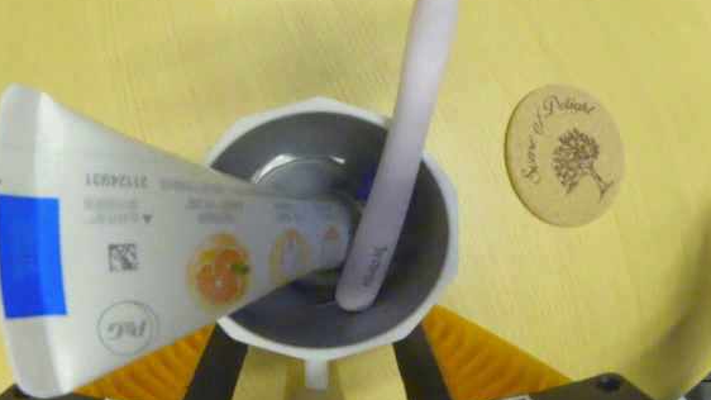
Q: For this image, determine the depth of the spot at (483,236). Use inches. No need to be exact. Leave out the unit.
A: 8
Q: The spot at (378,75) — depth (inches)? No need to be exact. Leave out the unit.
A: 7
Q: distance camera the spot at (494,322)
Use inches. No need to be exact. Leave out the unit.
A: 8
